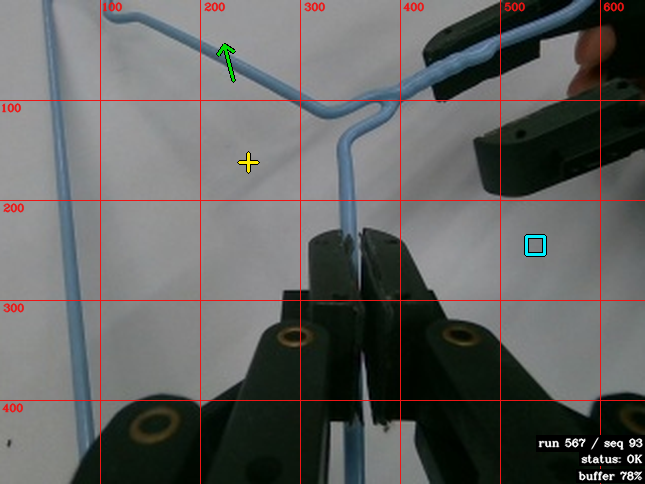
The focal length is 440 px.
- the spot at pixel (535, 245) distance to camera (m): 0.196
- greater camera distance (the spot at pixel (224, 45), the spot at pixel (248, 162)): spot at pixel (224, 45)
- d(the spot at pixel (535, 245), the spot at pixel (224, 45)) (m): 0.186
